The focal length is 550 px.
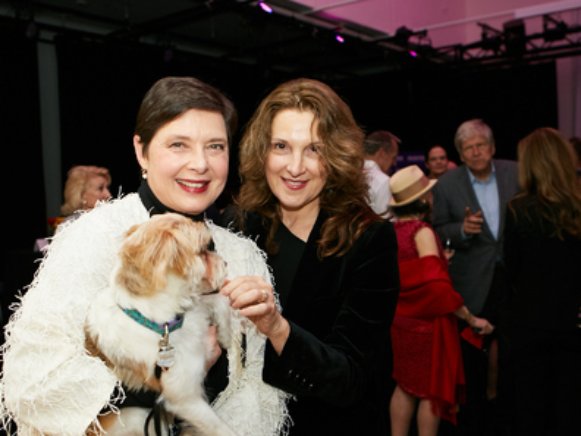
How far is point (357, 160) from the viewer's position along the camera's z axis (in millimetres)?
1703

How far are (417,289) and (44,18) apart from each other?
27.5ft

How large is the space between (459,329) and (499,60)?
10242 mm

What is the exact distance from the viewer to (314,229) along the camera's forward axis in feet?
5.54

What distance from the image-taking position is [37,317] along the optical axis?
125cm

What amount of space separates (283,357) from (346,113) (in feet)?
2.58

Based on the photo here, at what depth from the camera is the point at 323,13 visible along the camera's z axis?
10538 mm

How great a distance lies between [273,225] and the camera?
1.80 m

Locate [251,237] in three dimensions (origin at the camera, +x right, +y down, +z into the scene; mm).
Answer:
(-129, 63, 1787)

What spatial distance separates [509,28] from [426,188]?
930cm

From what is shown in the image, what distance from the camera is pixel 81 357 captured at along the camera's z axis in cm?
124

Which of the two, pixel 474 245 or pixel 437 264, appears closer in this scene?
pixel 437 264

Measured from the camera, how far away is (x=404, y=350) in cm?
366

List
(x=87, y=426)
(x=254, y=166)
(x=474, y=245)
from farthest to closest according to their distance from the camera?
1. (x=474, y=245)
2. (x=254, y=166)
3. (x=87, y=426)

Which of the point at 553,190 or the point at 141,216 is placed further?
the point at 553,190

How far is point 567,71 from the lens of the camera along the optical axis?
1288 cm

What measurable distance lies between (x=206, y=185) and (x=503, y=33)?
1172cm

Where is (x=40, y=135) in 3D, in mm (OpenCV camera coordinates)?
(-3940, -1296, 8362)

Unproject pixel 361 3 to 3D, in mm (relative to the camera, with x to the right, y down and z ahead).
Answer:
(1524, -4639, 12087)

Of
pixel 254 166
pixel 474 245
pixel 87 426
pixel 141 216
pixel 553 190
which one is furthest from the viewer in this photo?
pixel 474 245

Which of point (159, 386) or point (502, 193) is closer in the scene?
point (159, 386)

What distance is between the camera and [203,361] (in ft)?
4.49

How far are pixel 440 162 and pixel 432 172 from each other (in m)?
0.21
